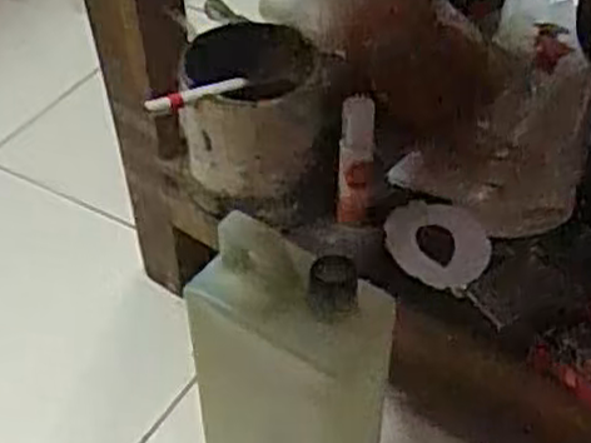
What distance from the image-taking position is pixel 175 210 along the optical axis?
633 mm

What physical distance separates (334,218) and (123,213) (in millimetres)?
263

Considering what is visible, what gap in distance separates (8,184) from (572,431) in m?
0.576

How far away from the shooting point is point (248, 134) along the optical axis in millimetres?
526

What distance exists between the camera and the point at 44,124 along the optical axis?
2.769ft

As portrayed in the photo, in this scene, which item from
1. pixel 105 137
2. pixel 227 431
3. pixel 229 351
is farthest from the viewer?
pixel 105 137

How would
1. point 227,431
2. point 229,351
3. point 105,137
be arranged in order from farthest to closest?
point 105,137
point 227,431
point 229,351

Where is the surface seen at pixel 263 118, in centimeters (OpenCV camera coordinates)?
(-1.8, -5.8, 51.9)

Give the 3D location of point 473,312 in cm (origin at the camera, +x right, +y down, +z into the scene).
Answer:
(10.1, 5.2, 50.7)

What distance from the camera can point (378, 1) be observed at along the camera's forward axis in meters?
0.691

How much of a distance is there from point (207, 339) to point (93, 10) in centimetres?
22.4

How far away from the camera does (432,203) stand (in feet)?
1.933

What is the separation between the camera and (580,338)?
0.477 meters

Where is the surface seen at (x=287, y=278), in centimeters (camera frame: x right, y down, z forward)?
(-0.4, 2.8, 44.4)

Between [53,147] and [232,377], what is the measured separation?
0.417m

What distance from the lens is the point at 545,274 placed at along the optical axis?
556mm

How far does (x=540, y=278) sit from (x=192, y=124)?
23.0 cm

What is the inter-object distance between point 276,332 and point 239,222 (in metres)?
0.057

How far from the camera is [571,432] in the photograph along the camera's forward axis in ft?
1.549

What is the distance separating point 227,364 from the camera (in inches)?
18.79

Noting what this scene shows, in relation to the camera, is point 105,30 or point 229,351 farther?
point 105,30

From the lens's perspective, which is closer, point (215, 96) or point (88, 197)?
point (215, 96)

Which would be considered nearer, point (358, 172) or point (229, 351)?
point (229, 351)
